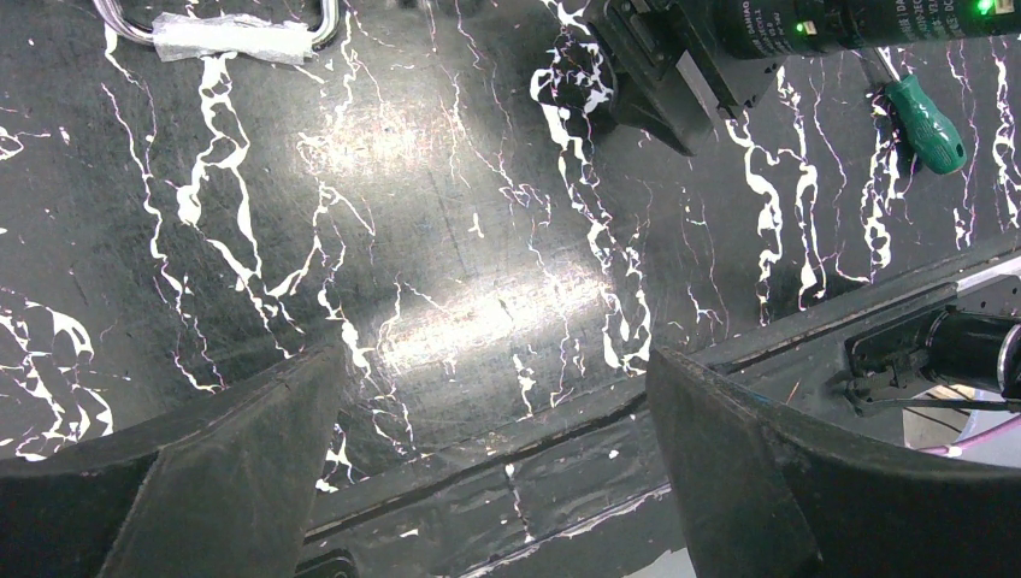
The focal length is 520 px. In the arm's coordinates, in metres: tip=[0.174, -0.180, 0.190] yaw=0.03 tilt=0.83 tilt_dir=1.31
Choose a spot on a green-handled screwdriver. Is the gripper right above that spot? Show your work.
Green-handled screwdriver: at (933, 137)
Going straight down, the gripper lands at: (412, 296)
Error right in the image ≈ 0.399 m
Error up in the image ≈ 0.113 m
Image right, in the arm's axes = (cos(yaw), sin(yaw)) = (cos(0.03), sin(0.03)) = (1.000, 0.030)
Image up, in the arm's axes = (-sin(yaw), cos(yaw)) = (-0.030, 1.000)
Move = error right × image right + error up × image up = 0.399 × (1.000, 0.030) + 0.113 × (-0.030, 1.000) = (0.396, 0.125) m
Target = tip + move = (0.174, -0.180) + (0.396, 0.125) = (0.570, -0.055) m
Length of the move = √(0.396² + 0.125²) = 0.415 m
Lined up (within 0.02 m)? 0.415 ≥ 0.02, so no
